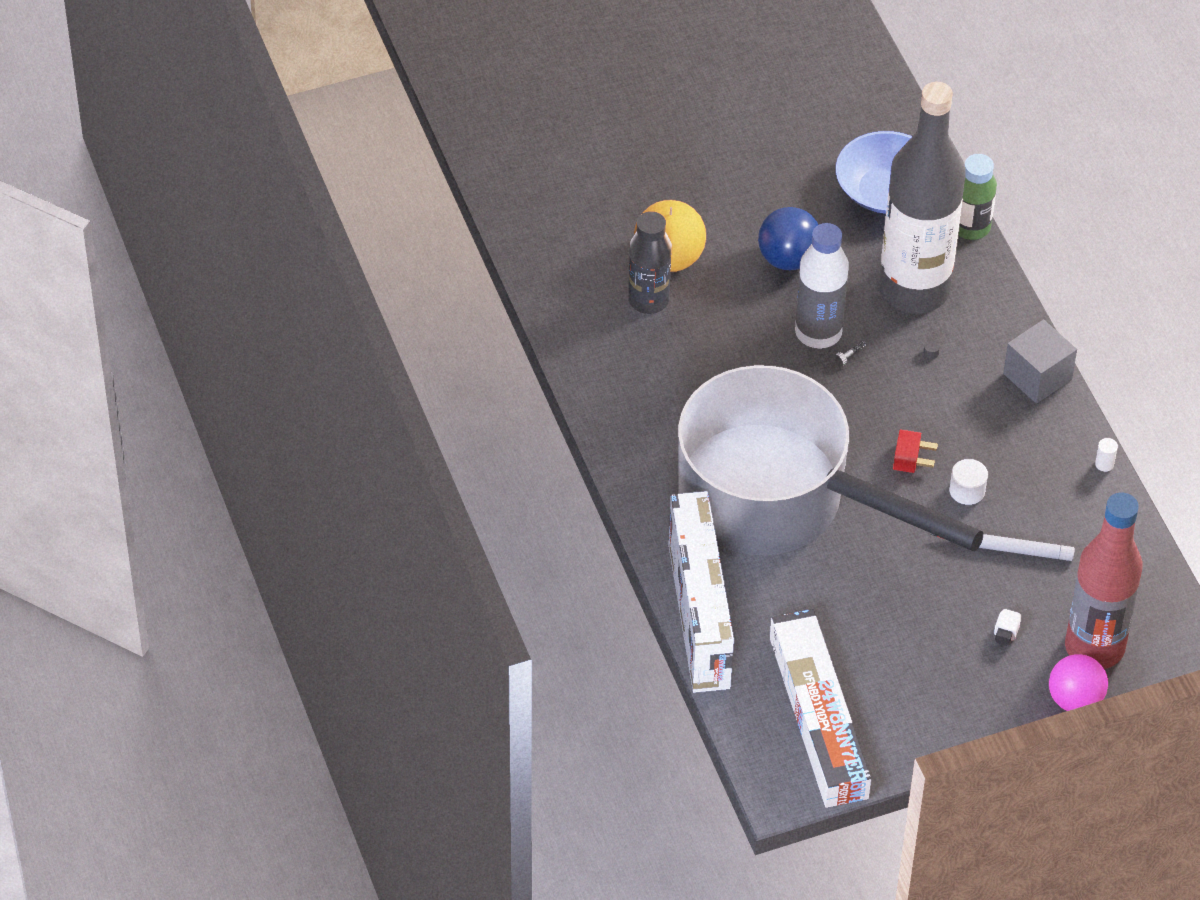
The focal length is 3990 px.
The distance from the bolt @ column 843, row 357 to the bottle @ column 822, row 289 is 0.09 meters.
The camera's distance to the bottle @ column 822, row 289 comes out to 4.08 meters.
For the point at column 1185, row 164 versus the ball @ column 1077, row 682, closer to the camera is the ball @ column 1077, row 682.
In camera coordinates, the bolt @ column 843, row 357 has a depth of 4.13 meters.
The actual distance between the ball @ column 1077, row 682 and the point at column 1185, row 164 is close to 1.53 meters.
